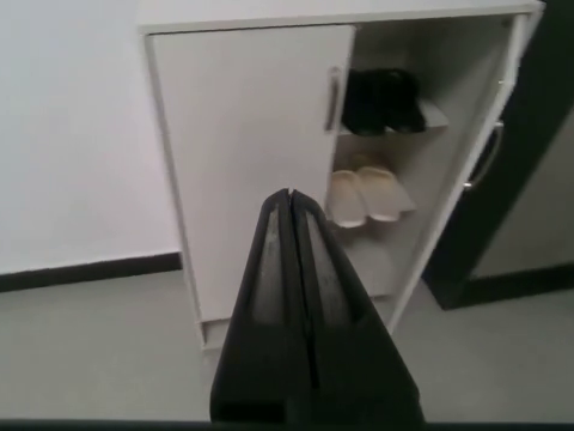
In three-dimensional space, how far apart are the surface at (159, 171) and the surface at (385, 238)?
[A] 54.7 cm
[B] 29.0 cm
A
Could you estimate how far the surface at (85, 122) is from the camera?
[A] 71.3 cm
[B] 137.3 cm
A
How far away from the viewer does the surface at (101, 315) sit?
[A] 93.9 cm
[B] 51.8 cm
[C] 28.6 cm
A
What distance is there between the surface at (553, 396) and the surface at (543, 256)?
[A] 12.9 cm
[B] 49.2 cm
[C] 20.2 cm
[D] 31.5 cm
D
